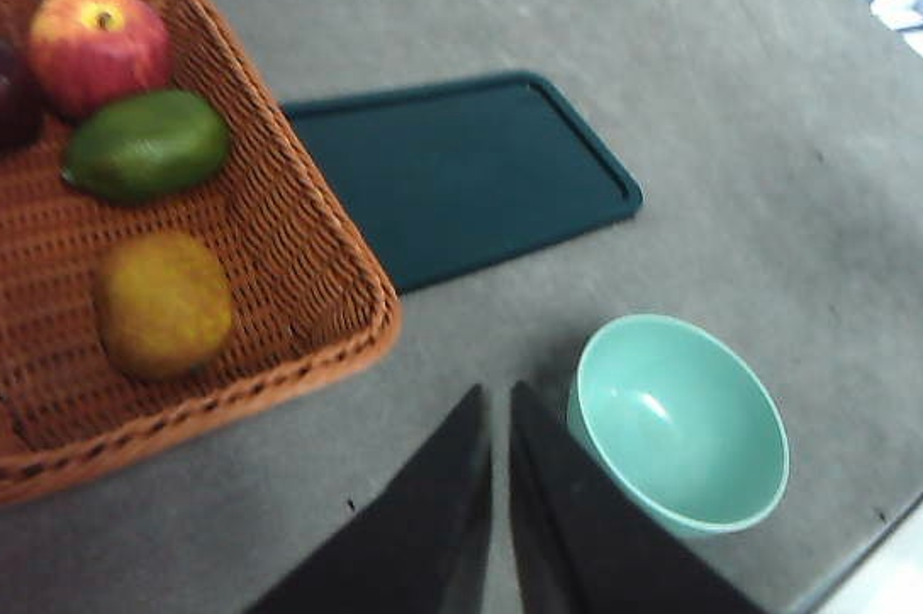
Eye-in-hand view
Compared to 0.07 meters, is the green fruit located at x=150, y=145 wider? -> no
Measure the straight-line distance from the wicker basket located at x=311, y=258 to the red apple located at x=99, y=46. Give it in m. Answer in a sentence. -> I get 0.154 meters.
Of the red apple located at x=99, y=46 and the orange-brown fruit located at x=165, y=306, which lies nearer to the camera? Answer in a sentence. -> That's the orange-brown fruit.
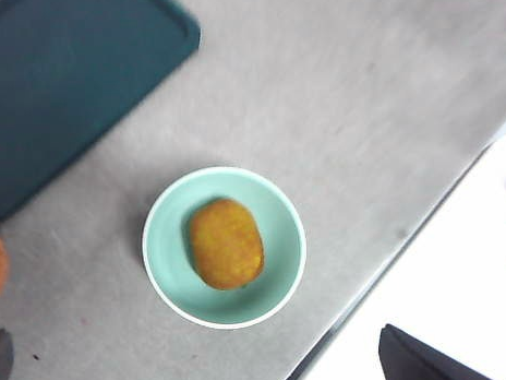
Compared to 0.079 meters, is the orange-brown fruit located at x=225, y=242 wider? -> no
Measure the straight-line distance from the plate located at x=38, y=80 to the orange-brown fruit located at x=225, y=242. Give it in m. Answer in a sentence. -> I get 0.226 meters.
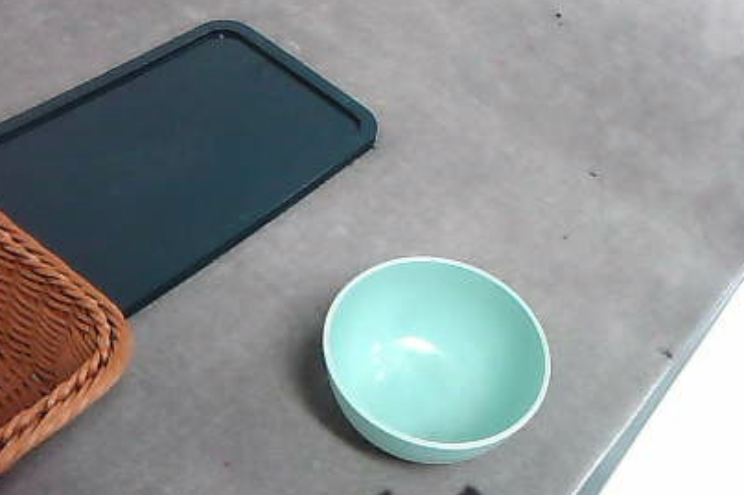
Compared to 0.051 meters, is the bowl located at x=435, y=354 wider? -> yes
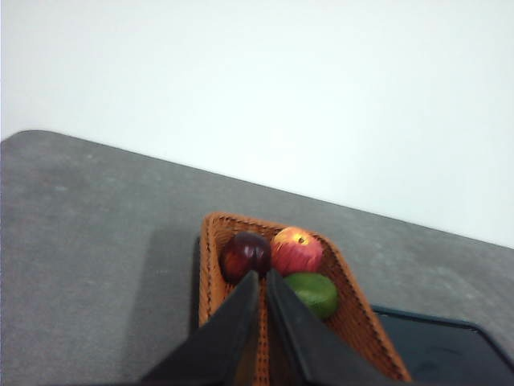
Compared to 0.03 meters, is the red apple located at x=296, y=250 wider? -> yes
